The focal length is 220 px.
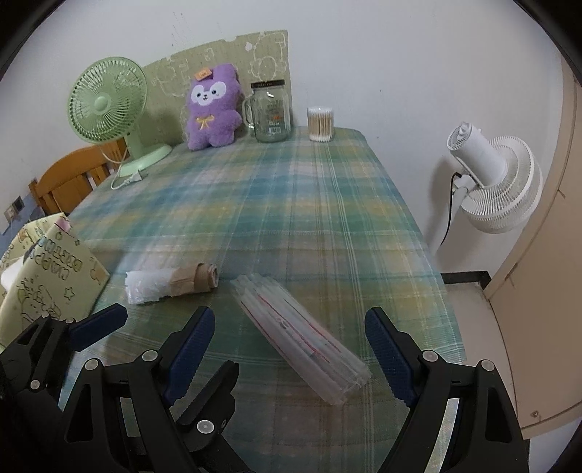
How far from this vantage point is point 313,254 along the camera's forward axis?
0.207 meters

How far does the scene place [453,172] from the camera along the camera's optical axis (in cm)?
54.7

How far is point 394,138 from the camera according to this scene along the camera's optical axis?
51.5 cm

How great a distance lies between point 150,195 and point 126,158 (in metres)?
0.438

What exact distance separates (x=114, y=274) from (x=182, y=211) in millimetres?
127

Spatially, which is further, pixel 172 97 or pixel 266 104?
pixel 172 97

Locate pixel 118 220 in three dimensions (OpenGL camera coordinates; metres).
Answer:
(-0.284, 0.050, -0.291)

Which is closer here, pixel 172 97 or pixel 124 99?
pixel 124 99

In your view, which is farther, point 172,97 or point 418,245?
point 172,97

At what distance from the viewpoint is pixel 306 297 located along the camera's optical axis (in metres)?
0.174

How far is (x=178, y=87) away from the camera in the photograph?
43.8cm

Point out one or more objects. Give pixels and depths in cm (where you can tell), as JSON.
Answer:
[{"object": "glass mug jar", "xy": [271, 113]}, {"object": "purple plush bear", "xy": [213, 109], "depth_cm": 41.1}, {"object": "green desk fan", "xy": [109, 109]}, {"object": "plaid tablecloth", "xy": [291, 204], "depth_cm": 26.8}]

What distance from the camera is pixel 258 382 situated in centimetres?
12.9

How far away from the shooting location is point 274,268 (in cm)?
19.8

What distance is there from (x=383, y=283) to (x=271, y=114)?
402mm

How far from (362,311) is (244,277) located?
0.334 feet

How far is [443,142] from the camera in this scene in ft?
1.606

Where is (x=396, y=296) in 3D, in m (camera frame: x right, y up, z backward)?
(0.087, -0.038, -0.166)
